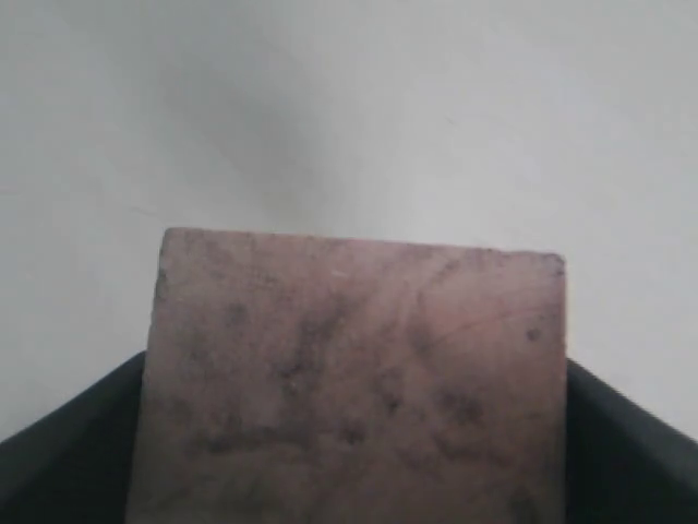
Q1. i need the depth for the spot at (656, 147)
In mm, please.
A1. 264 mm

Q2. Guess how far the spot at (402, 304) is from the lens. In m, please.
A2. 0.104 m

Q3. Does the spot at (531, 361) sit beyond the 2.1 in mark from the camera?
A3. yes

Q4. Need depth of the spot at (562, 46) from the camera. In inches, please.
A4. 11.5 in

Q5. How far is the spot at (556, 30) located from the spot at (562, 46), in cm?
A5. 1.1 cm

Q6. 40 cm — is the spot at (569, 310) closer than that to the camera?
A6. yes

